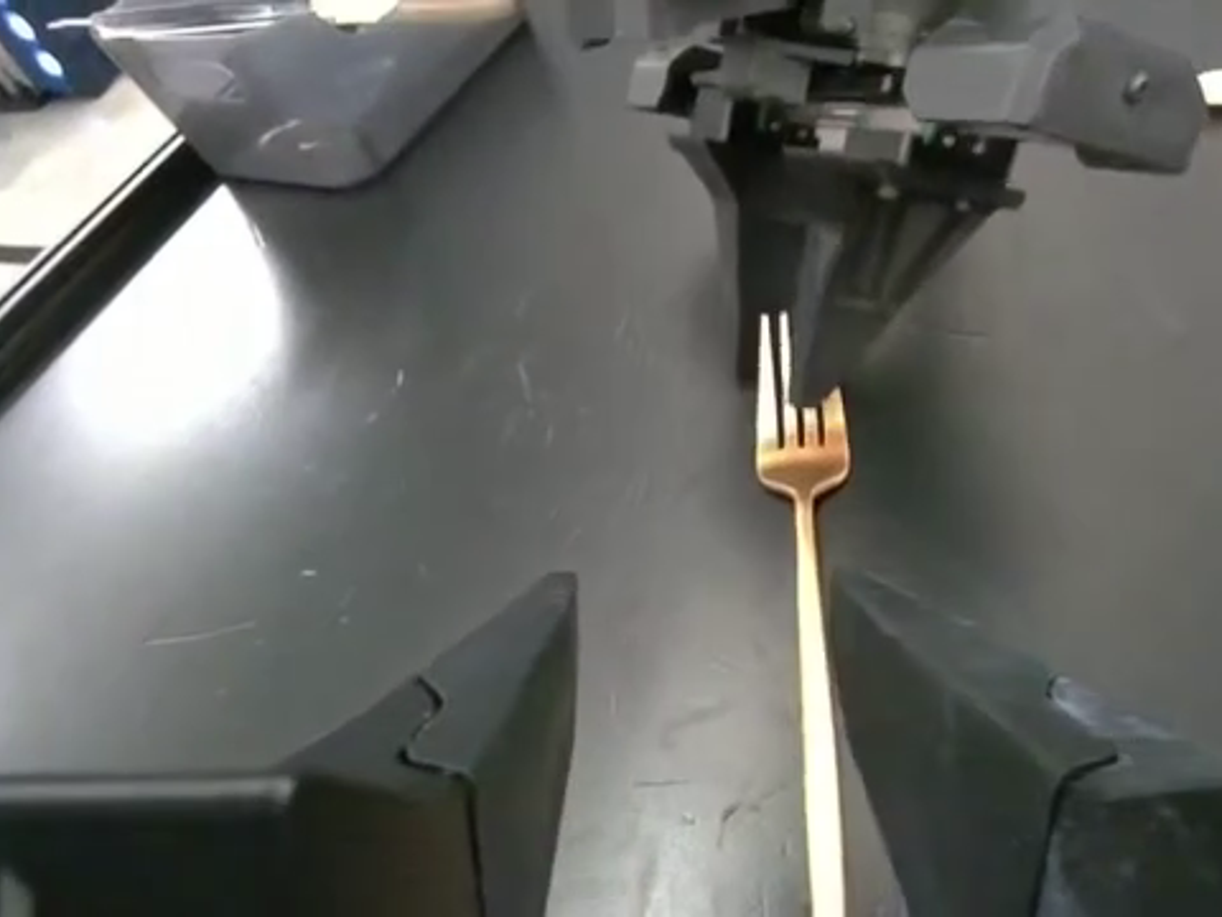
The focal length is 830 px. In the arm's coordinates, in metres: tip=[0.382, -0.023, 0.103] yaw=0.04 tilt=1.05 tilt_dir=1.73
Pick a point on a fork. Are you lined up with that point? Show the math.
Fork: at (800, 431)
Going straight down, the gripper lands at: (767, 836)
Offset right in the image ≈ 0.021 m
Offset up in the image ≈ 0.110 m
Image right, in the arm's axes = (cos(yaw), sin(yaw)) = (cos(0.04), sin(0.04)) = (0.999, 0.040)
Image up, in the arm's axes = (-sin(yaw), cos(yaw)) = (-0.040, 0.999)
Move = offset right × image right + offset up × image up = 0.021 × (0.999, 0.040) + 0.110 × (-0.040, 0.999) = (0.017, 0.111) m
Goal = tip + move = (0.382, -0.023) + (0.017, 0.111) = (0.399, 0.088) m
Distance to move = √(0.017² + 0.111²) = 0.112 m
Lined up (within 0.02 m)? 0.112 ≥ 0.02, so no
